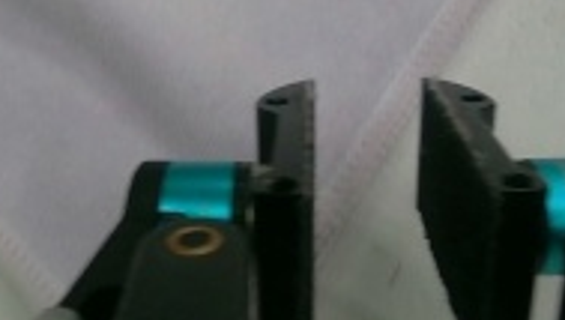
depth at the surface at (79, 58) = 6.3 inches.
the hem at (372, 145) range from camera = 5.4 inches.
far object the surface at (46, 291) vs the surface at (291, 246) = The surface at (46, 291).
